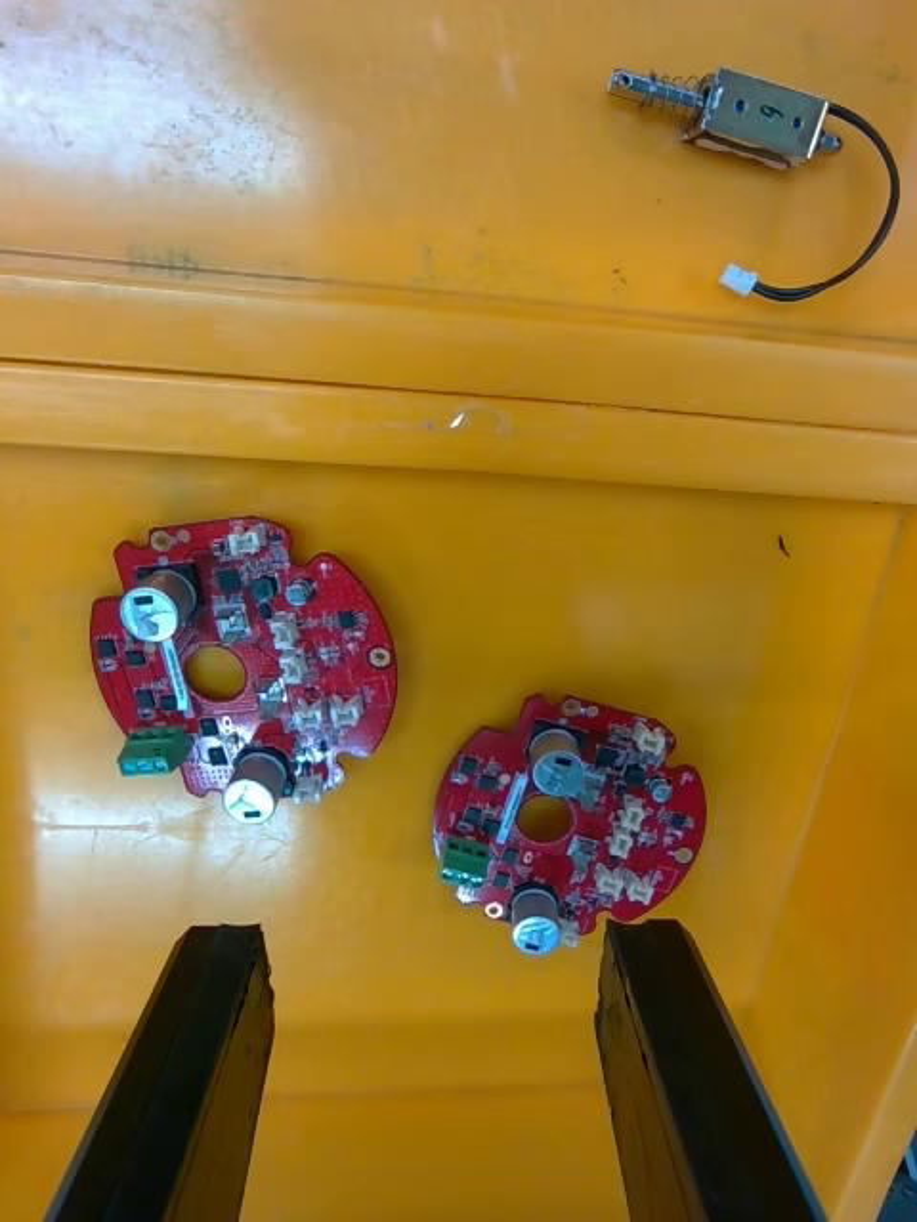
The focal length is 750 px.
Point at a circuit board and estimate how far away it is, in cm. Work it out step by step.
Position in the image: (316, 663)
Endpoints: (92, 658), (394, 658)
Span in pixels = 394 - 92 = 302 px
True span: about 9.0 cm
Distance = focal length * true span / span in pixels = 750 * 9.0 / 302 = 22.4 cm
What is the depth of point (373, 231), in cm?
19.4
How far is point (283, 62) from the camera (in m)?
0.18
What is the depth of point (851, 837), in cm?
25.7
